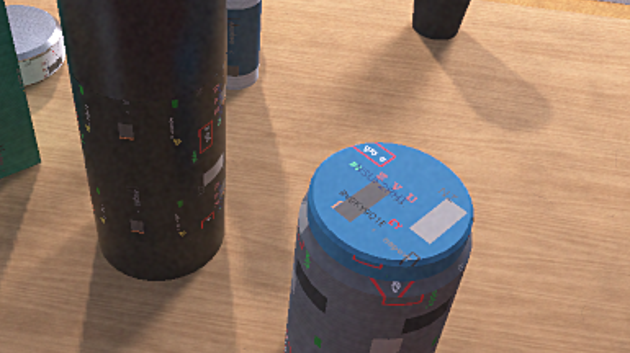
Prompt: distance from camera to the bottle seen at (243,8)? Round it.
Response: 22 inches

Prompt: Which one is less deep in the scene, point (441,288) or point (161,260)?
Response: point (441,288)

Prompt: What's the depth of point (406,178) in this frame? Round it.
Response: 14 inches

Prompt: Check whether the distance from the camera to the jar seen at (373,278) is below 18 inches. (yes/no)
Response: yes

